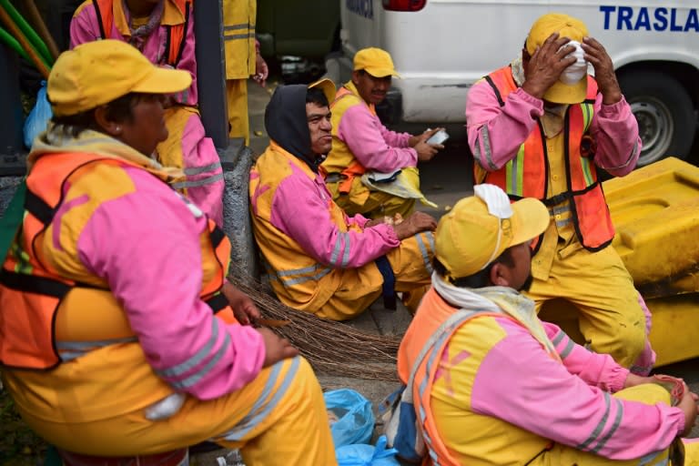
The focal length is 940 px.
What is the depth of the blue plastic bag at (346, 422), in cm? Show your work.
Edges: (345, 388), (357, 444)
True span ≈ 21.5 cm
Span in the image = √((357 - 345)² + (444 - 388)²) = 57 px
Depth = focal length × true span / span in the image = 940 × 21.5 / 57 = 354.6 cm
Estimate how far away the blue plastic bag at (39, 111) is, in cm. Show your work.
Edges: (45, 81), (28, 149)
True span ≈ 30.7 cm
Span in the image = √((45 - 28)² + (149 - 81)²) = 70 px
Depth = focal length × true span / span in the image = 940 × 30.7 / 70 = 412.3 cm
